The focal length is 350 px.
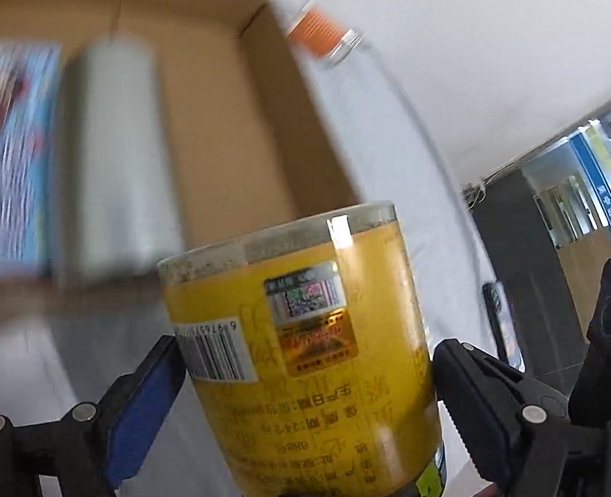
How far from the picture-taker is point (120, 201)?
159 millimetres

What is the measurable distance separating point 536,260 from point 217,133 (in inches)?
86.40

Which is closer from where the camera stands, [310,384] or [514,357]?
[310,384]

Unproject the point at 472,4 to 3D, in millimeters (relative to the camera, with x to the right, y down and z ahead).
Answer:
(405, -587, 623)

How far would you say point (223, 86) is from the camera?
1.127 feet

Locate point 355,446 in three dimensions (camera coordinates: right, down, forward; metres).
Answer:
(0.012, 0.050, 0.078)

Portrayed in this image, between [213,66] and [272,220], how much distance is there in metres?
0.195

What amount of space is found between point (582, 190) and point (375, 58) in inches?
70.79

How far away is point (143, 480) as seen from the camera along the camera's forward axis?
166 mm

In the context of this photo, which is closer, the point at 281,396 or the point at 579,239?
the point at 281,396

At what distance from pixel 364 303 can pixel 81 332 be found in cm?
18.9

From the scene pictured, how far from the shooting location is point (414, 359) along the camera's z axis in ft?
0.295

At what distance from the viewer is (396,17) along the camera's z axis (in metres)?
0.636

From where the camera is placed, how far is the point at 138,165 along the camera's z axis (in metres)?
0.170

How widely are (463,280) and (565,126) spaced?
1.886 metres

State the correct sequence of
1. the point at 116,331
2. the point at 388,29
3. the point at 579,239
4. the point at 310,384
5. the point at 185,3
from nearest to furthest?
the point at 310,384 < the point at 116,331 < the point at 185,3 < the point at 388,29 < the point at 579,239

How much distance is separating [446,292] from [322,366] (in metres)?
0.433

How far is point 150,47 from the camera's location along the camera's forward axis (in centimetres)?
29.7

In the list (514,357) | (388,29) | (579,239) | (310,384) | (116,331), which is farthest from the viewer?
(579,239)

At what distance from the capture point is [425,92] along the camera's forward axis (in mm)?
959

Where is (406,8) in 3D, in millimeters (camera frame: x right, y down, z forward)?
(223, -524, 612)

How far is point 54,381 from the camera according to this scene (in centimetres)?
15.9

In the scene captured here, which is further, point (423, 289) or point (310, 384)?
point (423, 289)
